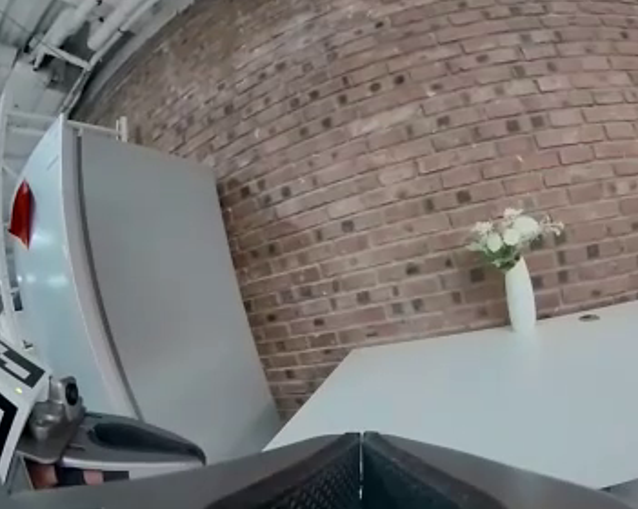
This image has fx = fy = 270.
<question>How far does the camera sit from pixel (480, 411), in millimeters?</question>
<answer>344 millimeters</answer>
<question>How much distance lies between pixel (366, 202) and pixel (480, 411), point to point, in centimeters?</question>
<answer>65.1 centimeters</answer>
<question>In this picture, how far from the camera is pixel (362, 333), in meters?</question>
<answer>0.858 meters</answer>
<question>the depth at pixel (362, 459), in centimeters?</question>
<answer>8.9 centimeters</answer>
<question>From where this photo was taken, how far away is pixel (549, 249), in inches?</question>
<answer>24.6 inches</answer>
